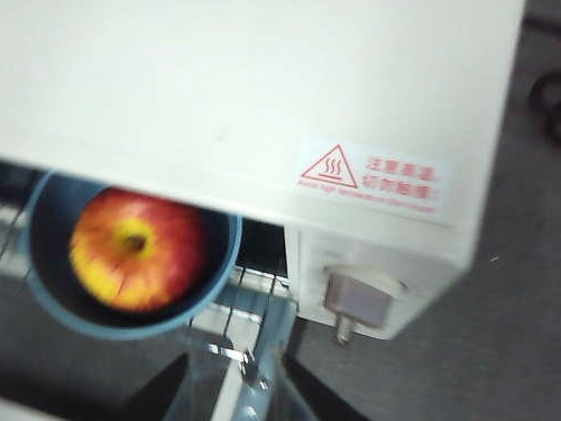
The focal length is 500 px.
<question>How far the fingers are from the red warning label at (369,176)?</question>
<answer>92 mm.</answer>
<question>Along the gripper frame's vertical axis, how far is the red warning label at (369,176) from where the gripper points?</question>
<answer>37 mm up.</answer>
